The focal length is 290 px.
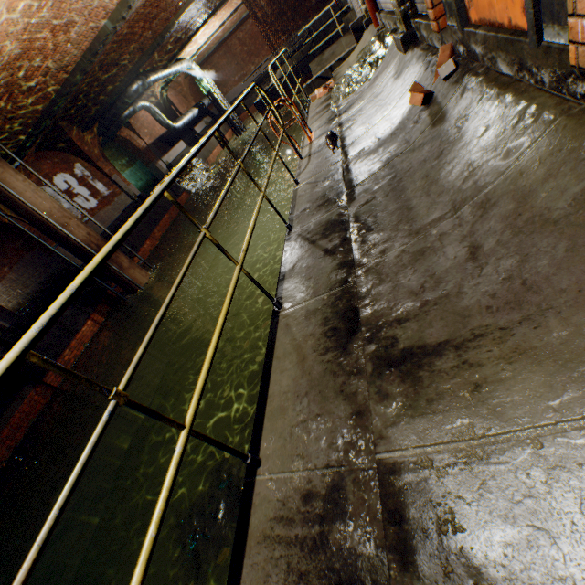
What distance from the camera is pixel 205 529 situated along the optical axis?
24.9 ft

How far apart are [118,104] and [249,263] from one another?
34.8ft

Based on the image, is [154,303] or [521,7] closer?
[521,7]

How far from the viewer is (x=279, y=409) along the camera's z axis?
6.19 ft

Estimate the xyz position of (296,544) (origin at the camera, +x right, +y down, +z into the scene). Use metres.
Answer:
(0.02, 1.15, 1.33)

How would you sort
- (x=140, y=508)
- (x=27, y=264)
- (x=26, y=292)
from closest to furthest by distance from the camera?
(x=140, y=508) < (x=27, y=264) < (x=26, y=292)

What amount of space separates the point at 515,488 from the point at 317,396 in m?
1.01

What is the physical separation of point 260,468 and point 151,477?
10.2 m

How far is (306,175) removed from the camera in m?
4.41

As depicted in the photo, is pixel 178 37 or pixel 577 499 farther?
pixel 178 37

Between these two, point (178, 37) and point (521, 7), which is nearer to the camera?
point (521, 7)

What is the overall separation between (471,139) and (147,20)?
13811 mm

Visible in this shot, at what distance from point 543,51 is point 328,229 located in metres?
1.85

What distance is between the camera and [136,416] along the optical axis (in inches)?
422

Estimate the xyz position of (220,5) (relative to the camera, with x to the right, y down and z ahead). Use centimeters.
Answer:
(-359, -1435, 1465)

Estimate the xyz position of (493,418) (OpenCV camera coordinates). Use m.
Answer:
(0.74, 0.46, 1.08)

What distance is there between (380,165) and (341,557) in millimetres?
2979

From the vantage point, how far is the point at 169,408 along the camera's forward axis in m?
11.1

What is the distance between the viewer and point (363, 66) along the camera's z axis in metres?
5.30

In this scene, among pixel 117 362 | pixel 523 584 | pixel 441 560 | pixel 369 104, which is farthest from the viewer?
pixel 117 362

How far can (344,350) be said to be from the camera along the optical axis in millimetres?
1879

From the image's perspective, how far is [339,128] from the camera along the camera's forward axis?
4.59 meters

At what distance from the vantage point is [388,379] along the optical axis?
145 cm
